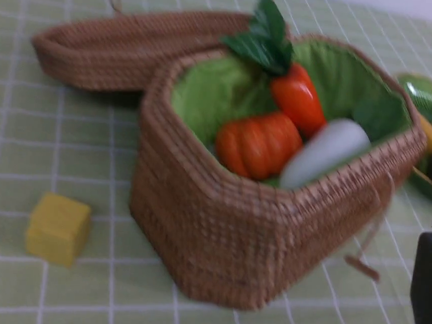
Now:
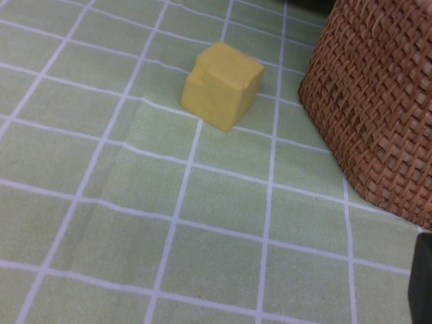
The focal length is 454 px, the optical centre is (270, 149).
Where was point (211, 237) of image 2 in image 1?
out of view
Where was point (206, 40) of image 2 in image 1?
[42, 176]
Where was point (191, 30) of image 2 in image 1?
[27, 168]
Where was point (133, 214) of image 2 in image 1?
out of view
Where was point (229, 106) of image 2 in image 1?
[65, 251]
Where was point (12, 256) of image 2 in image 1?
out of view
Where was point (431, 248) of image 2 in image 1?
on the gripper
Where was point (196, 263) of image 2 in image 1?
out of view
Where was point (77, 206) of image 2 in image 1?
out of view
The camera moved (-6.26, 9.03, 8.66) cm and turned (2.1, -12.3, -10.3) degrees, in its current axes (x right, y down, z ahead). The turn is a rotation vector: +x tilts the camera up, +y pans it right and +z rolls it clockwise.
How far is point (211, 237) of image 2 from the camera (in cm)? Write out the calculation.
In image 1: out of view, so can't triangulate
Depth ≈ 22.3 cm
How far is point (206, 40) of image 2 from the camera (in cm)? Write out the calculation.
In image 1: (42, 176)
Lens distortion: small
With the camera's turn undone = (42, 176) rotated by (-2.1, 12.3, 10.3) degrees = (151, 160)
Parallax in y = 160 − 40 = 120 px
Pixels from centre = 160 − 149 = 11 px
Depth = (focal length × move down − pixels from centre × move ahead) ÷ parallax = (454 × 9.03 − 11 × 8.66) ÷ 120 = (4099.62 − 95.26) ÷ 120 = 4004.36 ÷ 120 = 33.4 cm
